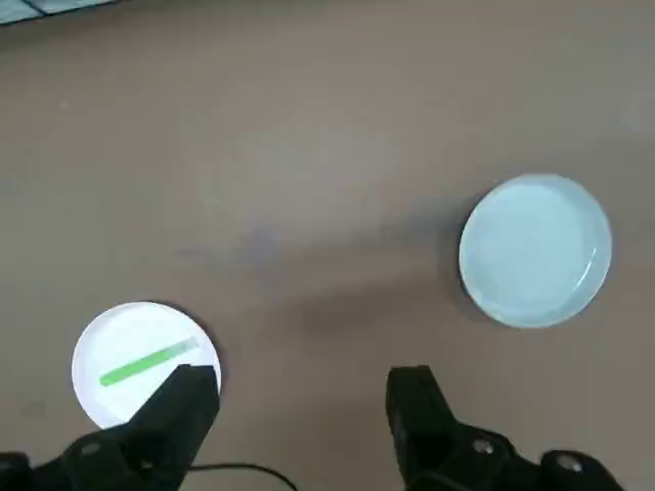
Q1. Depth of the blue plate from the viewer?
A1. About 48.2 centimeters.

Q2. Estimate the distance between the camera and the green marker.
A2. About 49.7 centimeters.

Q3. For a 10 centimeters opening, is the blue plate narrow enough?
A3. Nope.

